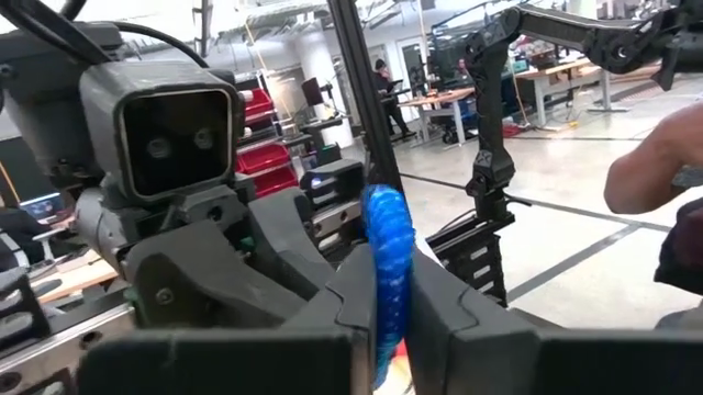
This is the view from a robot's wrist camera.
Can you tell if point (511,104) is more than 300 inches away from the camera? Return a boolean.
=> False
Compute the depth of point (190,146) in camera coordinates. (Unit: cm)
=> It's 15.0 centimetres away.
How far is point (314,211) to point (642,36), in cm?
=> ~50.6 centimetres
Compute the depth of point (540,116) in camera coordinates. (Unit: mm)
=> I'd estimate 4746 millimetres.
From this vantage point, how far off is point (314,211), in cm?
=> It's 19.3 centimetres away.
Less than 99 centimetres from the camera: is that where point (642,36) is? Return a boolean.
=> True
